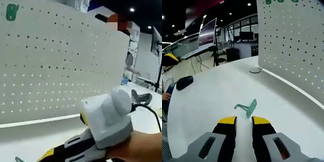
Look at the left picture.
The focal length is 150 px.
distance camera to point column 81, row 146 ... 0.242 metres
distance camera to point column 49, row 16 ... 0.387 metres
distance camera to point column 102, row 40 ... 0.559 metres
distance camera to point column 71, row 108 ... 0.540 metres
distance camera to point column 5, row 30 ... 0.315 metres
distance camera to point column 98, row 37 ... 0.542 metres
